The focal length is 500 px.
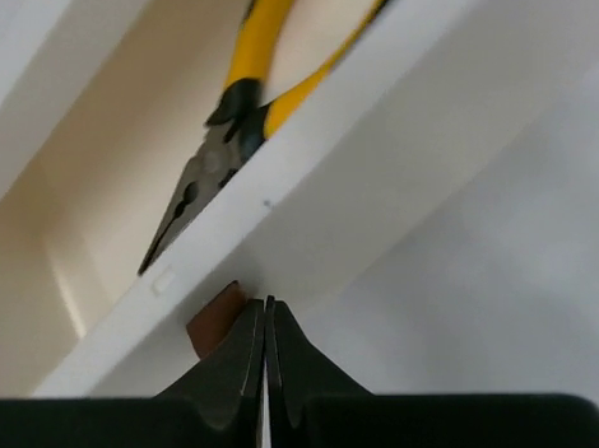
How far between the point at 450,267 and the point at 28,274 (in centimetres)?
23.9

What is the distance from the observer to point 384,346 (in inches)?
12.67

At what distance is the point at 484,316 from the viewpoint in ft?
0.97

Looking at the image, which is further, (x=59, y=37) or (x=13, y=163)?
(x=13, y=163)

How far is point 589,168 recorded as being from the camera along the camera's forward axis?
0.916ft

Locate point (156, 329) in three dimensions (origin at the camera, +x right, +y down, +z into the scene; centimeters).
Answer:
(-3.8, 2.8, 13.0)

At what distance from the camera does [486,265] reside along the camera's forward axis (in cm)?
29.8

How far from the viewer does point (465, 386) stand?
29.4 centimetres

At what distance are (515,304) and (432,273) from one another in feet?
0.16

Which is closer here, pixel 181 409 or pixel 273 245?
pixel 181 409

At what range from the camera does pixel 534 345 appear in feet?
0.92

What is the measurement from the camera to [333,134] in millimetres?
111

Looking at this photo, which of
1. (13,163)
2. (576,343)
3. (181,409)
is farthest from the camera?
(576,343)

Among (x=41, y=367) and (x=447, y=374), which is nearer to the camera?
(x=41, y=367)

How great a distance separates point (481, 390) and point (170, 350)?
0.21 metres

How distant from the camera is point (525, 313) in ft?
0.93

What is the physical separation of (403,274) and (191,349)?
200mm

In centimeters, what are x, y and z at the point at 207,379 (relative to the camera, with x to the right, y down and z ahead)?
(-1.6, 2.7, 8.6)

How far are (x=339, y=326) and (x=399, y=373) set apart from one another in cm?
5.0

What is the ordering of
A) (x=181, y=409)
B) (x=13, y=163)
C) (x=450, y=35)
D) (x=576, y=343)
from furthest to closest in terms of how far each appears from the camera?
(x=576, y=343)
(x=13, y=163)
(x=450, y=35)
(x=181, y=409)

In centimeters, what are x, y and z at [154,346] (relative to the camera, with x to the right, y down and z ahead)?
(-4.0, 3.4, 13.6)

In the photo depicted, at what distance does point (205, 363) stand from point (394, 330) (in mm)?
243

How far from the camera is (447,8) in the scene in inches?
4.02
